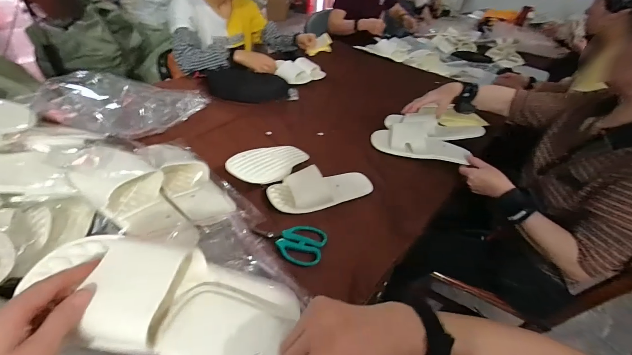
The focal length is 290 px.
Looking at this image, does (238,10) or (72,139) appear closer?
(72,139)

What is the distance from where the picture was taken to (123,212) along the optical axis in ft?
1.654

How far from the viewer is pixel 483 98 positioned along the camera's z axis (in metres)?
1.055

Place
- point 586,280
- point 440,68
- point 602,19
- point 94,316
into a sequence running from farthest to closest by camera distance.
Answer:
point 440,68, point 602,19, point 586,280, point 94,316

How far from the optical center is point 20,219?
43.8 cm

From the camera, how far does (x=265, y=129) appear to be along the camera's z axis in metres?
0.832

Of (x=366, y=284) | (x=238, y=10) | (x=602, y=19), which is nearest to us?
(x=366, y=284)

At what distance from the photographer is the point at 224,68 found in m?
1.068

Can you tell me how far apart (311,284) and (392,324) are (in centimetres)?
23.7

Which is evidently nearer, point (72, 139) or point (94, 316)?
point (94, 316)

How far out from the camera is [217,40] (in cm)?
122.4

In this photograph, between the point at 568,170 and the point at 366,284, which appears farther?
the point at 568,170

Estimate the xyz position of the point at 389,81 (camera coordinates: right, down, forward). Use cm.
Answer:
(32.6, -42.8, 130.9)

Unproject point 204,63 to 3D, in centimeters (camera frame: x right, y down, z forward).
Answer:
(-39.5, -40.3, 104.1)

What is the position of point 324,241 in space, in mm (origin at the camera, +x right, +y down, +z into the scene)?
(15, 121, 550)

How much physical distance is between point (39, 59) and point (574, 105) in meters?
2.707

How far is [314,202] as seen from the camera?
61.0 centimetres

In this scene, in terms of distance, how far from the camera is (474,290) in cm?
92.4

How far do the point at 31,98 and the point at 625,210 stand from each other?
4.506 feet

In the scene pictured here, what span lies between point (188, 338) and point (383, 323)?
0.184 m

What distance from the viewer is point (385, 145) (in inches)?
31.55

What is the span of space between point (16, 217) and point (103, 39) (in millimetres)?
1996

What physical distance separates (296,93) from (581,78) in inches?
40.22
